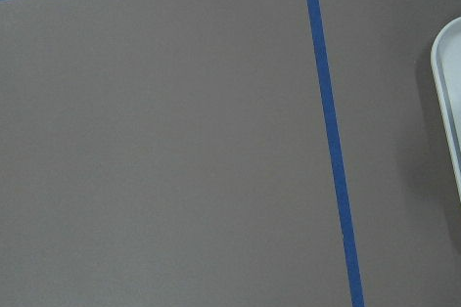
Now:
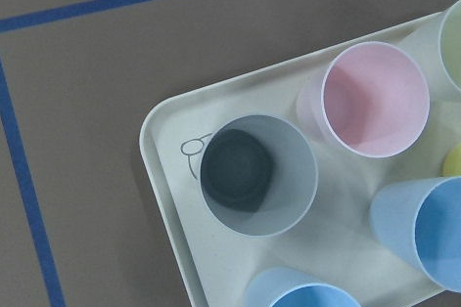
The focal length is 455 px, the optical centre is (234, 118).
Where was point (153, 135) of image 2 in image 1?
[440, 50]
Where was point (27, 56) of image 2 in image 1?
out of view
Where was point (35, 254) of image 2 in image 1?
[326, 141]
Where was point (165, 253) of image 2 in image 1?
[439, 159]
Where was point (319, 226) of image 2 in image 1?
out of view
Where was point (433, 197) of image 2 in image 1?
out of view
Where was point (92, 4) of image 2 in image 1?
out of view
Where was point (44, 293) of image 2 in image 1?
[330, 175]
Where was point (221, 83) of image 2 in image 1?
out of view
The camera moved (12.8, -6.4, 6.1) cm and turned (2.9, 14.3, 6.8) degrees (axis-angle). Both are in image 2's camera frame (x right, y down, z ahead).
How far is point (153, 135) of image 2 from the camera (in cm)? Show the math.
Match in image 1: (440, 50)
Lens distortion: small
With the camera's turn undone = (440, 50) rotated by (-2.9, -14.3, -6.8) degrees = (307, 62)
Parallax in x = 307 − 153 = 154 px
Pixels from centre = 307 − 234 = 73 px
Depth = (focal length × move right − pixels from centre × move ahead) / parallax = (455 × 12.8 − 73 × 6.1) / 154 = (5824 − 445.3) / 154 = 5378.7 / 154 = 34.9 cm
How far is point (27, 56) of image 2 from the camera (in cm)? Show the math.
Match in image 1: out of view, so can't triangulate
Estimated depth ≈ 34.0 cm
